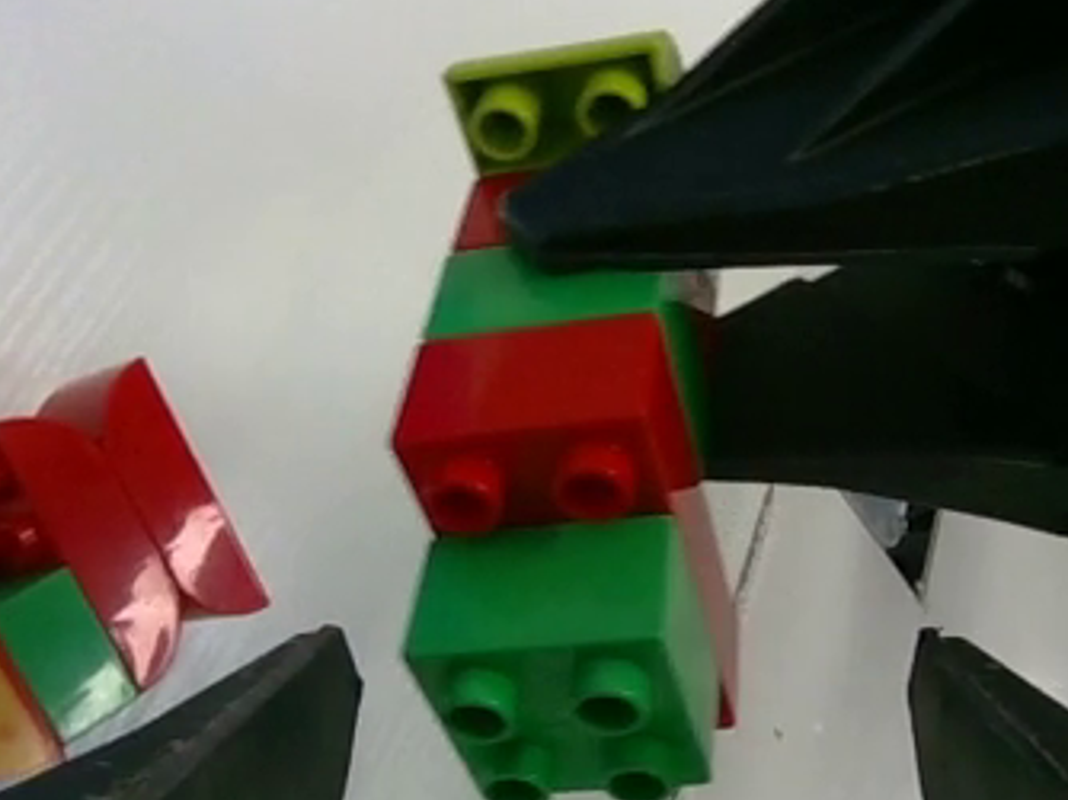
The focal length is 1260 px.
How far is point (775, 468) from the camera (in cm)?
18.3
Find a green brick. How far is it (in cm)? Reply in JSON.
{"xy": [561, 657], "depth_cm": 14.1}
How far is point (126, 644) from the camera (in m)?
0.263
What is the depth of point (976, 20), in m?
0.163
